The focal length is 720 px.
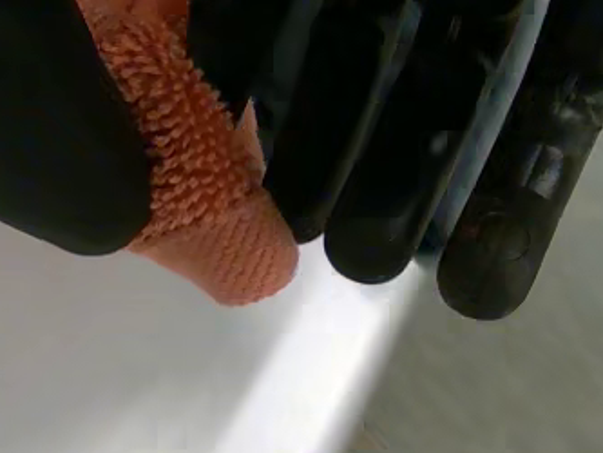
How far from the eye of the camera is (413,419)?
98.7 centimetres

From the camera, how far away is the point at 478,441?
0.958 meters

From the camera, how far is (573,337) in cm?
81.3

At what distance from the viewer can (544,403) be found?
87.9 centimetres

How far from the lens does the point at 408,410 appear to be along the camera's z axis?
0.981 m

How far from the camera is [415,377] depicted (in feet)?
3.091

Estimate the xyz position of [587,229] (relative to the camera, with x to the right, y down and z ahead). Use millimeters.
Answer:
(290, 4, 741)

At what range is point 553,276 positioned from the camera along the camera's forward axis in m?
0.784

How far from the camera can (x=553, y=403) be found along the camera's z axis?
0.874 m

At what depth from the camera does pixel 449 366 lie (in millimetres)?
909
